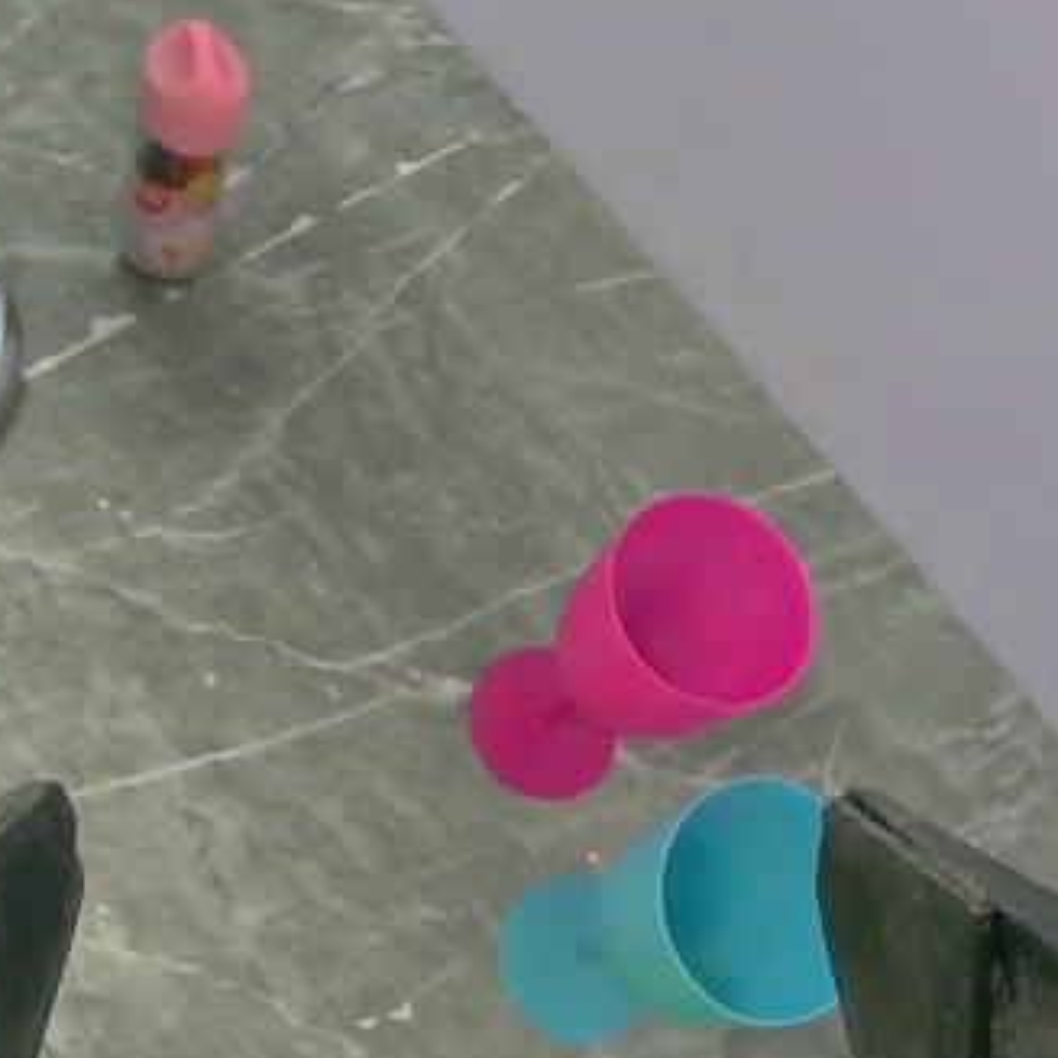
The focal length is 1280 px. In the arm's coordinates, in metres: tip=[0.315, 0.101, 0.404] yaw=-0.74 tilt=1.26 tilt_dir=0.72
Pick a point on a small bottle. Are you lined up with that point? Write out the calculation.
Small bottle: at (195, 76)
Spot straight below the gripper: (155, 1030)
Offset right in the picture ≈ -0.031 m (measured in the arm's xy plane; from this camera angle, the point appears right of the landing spot)
Offset up in the picture ≈ 0.352 m
Picture right, in the arm's axes = (cos(yaw), sin(yaw)) = (cos(-0.74), sin(-0.74)) = (0.738, -0.674)
Picture up, in the arm's axes = (-sin(yaw), cos(yaw)) = (0.674, 0.738)
Move = offset right × picture right + offset up × picture up = -0.031 × (0.738, -0.674) + 0.352 × (0.674, 0.738) = (0.214, 0.281) m
New position = tip + move = (0.315, 0.101) + (0.214, 0.281) = (0.529, 0.382) m
Length of the move = √(0.214² + 0.281²) = 0.353 m
Lined up (within 0.02 m)? 0.353 ≥ 0.02, so no
